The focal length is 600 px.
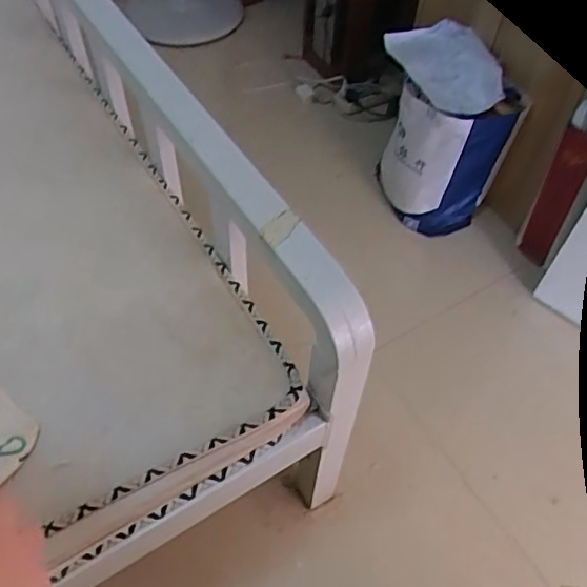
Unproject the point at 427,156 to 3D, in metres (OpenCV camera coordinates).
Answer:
(0.279, -0.286, 1.245)

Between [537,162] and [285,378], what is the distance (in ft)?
2.816

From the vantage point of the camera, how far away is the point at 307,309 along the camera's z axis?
2.180ft

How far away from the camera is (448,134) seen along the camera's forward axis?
3.834 feet

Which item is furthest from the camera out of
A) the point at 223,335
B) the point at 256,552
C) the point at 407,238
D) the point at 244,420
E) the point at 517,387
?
the point at 407,238

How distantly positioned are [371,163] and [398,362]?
1.700 feet

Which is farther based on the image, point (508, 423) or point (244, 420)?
point (508, 423)

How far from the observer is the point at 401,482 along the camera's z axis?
1.091 m

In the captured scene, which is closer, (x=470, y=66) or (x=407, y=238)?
(x=470, y=66)

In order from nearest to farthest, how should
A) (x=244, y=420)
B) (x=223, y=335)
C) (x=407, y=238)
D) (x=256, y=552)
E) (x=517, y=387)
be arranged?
(x=244, y=420) → (x=223, y=335) → (x=256, y=552) → (x=517, y=387) → (x=407, y=238)

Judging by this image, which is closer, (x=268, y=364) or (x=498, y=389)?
(x=268, y=364)

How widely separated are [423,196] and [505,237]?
21.7 centimetres

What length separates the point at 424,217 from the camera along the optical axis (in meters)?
1.372

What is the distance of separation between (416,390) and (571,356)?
0.327 metres

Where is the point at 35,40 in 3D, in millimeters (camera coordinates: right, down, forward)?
(-502, -492, 1164)

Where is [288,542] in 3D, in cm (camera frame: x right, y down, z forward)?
(-0.8, 43.8, 105.3)

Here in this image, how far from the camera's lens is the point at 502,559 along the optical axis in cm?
102.4

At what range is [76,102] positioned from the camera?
1.112m

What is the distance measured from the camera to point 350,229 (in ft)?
4.659

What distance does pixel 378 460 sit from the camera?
3.657 feet

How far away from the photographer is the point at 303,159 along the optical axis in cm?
150.0

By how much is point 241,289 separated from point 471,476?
584 millimetres

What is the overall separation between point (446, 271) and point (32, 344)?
35.46 inches
